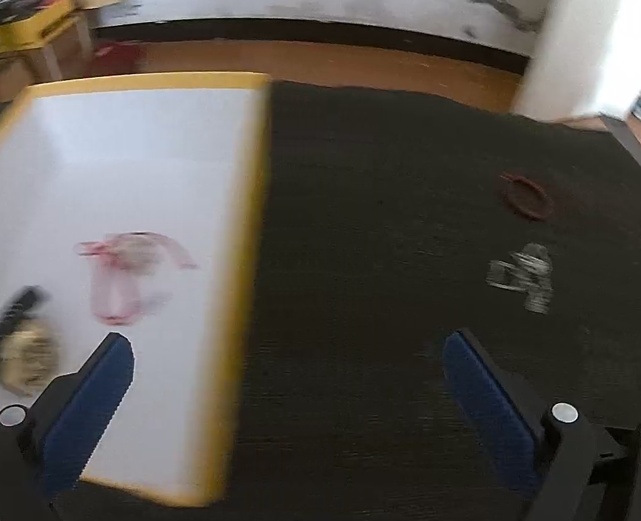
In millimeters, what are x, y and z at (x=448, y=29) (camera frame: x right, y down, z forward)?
(588, -988, 1392)

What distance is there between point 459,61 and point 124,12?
1.531m

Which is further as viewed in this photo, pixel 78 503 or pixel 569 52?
pixel 569 52

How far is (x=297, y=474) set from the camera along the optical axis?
9.14 inches

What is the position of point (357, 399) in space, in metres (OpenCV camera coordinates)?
(0.028, 0.101, 0.267)

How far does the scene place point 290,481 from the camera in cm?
22.9

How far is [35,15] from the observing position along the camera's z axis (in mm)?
759

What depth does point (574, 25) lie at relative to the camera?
0.891 meters

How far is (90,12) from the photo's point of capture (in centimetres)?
112.2

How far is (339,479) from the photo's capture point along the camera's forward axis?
233mm

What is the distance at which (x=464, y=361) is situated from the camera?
101mm

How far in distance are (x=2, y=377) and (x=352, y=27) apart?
1651 mm

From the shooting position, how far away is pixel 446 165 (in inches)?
16.27

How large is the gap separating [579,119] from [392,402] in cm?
175.9

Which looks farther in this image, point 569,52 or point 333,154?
point 569,52

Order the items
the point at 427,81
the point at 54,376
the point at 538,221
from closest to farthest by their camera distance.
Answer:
the point at 54,376 → the point at 538,221 → the point at 427,81

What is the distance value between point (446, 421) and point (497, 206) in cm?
23.9
